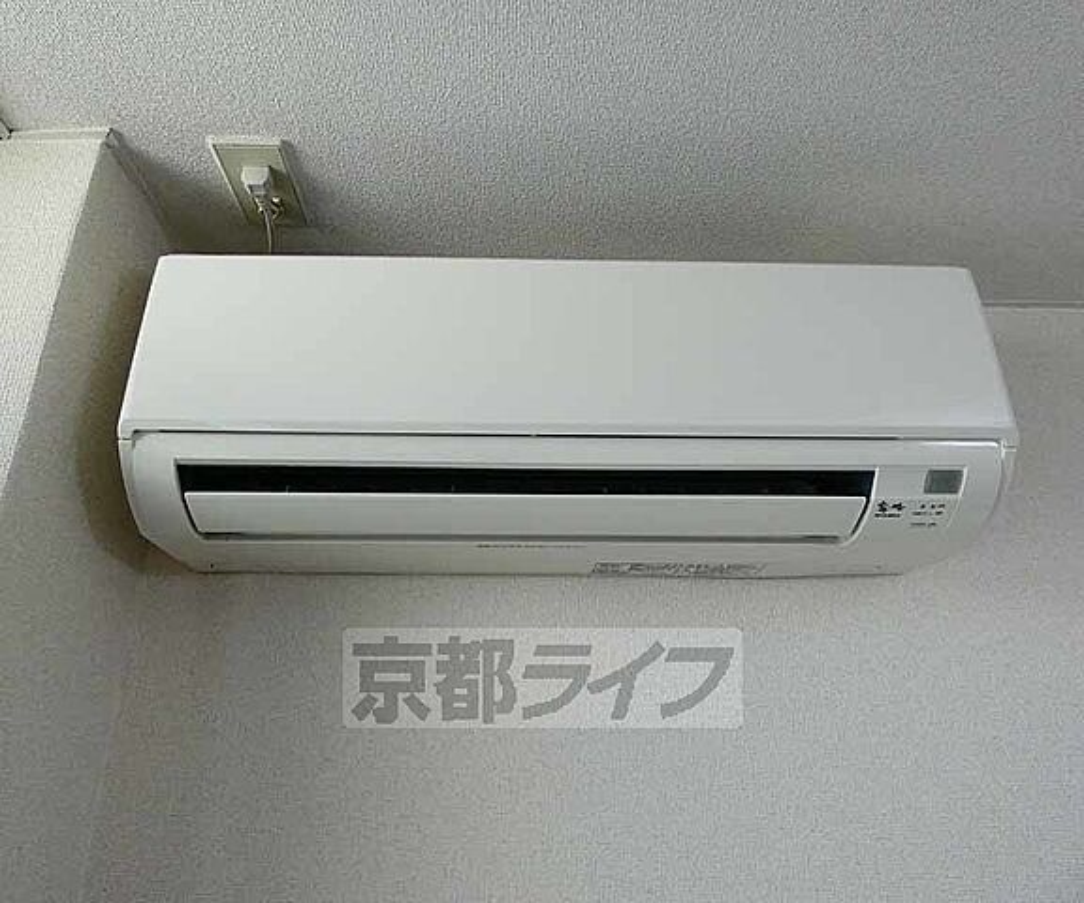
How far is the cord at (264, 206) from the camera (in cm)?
69.5
